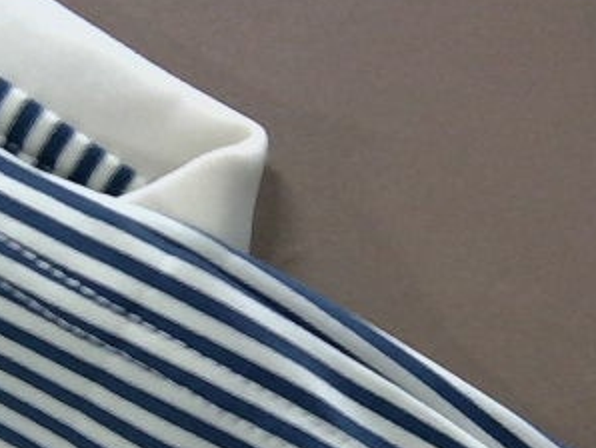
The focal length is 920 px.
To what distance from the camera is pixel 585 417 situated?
17.4 cm

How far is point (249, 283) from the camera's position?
0.16m

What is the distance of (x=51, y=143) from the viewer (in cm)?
16.8

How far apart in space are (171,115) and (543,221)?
73 mm

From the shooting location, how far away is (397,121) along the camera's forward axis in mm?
183

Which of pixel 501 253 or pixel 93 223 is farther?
pixel 501 253

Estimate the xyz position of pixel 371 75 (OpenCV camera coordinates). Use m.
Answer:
(0.014, -0.029, 0.184)

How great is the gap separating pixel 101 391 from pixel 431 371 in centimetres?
5.9

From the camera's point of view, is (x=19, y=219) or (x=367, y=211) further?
(x=367, y=211)

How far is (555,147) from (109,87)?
8.6 cm

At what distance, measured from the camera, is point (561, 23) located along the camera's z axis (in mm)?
189

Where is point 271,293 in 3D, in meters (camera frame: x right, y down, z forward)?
(-0.005, 0.012, 0.160)

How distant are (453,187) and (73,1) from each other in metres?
0.08

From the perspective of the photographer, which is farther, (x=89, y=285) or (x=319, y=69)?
(x=319, y=69)

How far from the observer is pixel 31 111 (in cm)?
16.8

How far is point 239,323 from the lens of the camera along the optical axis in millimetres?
158

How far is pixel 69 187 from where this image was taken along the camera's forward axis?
161mm

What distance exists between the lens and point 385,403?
0.16 metres

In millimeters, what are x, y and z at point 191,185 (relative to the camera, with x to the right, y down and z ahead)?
(-19, -7, 161)

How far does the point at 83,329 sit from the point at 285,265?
0.135ft
